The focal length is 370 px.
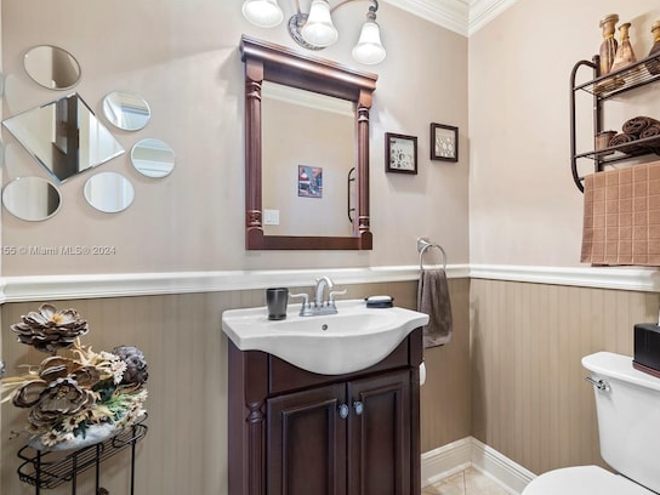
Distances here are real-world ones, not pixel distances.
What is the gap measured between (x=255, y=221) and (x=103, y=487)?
106 cm

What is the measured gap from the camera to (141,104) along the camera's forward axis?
4.46ft

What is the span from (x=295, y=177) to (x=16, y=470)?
1.37 m

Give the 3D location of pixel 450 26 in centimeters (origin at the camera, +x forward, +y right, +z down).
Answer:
(200, 67, -122)

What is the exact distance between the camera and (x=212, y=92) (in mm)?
1475

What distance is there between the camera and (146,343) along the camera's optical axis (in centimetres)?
135

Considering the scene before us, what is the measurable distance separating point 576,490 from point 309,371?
89 cm

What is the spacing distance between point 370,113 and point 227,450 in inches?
63.4

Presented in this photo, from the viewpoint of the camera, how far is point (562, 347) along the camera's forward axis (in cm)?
157

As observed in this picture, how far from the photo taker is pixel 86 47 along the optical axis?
1295mm

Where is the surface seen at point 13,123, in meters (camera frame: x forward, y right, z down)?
(1.20, -0.98, -0.39)

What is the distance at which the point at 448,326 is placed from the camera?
5.85 feet

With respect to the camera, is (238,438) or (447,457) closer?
(238,438)

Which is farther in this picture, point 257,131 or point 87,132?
point 257,131

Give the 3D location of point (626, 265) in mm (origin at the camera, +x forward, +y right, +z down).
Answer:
(1215, 1025, 61)

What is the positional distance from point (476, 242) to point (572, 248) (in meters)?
0.53

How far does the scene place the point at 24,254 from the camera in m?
1.21

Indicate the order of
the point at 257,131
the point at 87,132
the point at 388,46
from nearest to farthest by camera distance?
the point at 87,132 < the point at 257,131 < the point at 388,46

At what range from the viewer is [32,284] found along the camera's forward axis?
3.95 ft

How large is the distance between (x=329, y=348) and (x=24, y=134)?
3.87 feet

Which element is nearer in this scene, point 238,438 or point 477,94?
point 238,438

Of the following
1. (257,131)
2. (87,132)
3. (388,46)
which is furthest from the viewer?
(388,46)

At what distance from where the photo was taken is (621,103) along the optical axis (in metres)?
1.37
